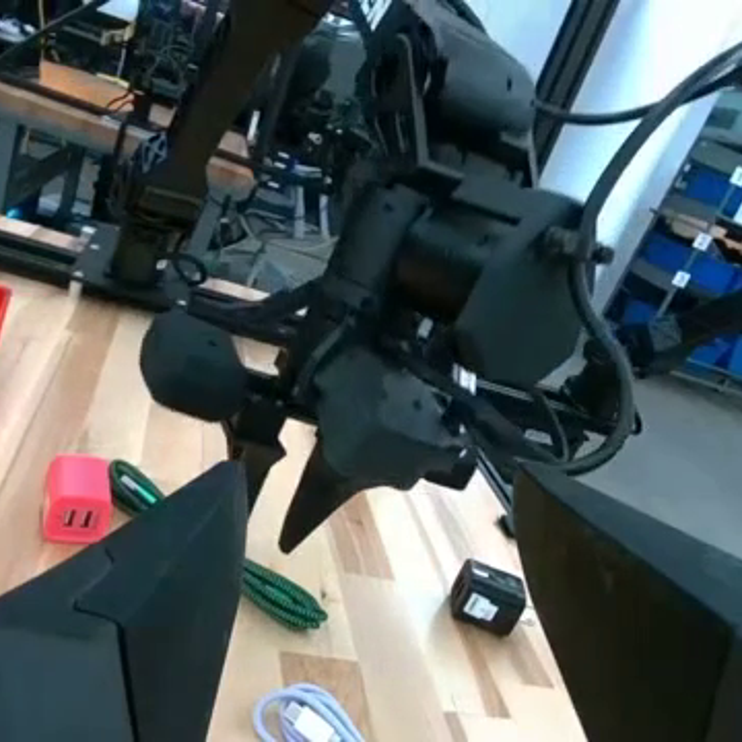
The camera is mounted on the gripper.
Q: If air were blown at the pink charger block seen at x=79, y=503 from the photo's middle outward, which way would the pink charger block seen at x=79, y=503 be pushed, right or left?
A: left
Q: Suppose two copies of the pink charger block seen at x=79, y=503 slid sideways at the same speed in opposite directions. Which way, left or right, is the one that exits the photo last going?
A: right
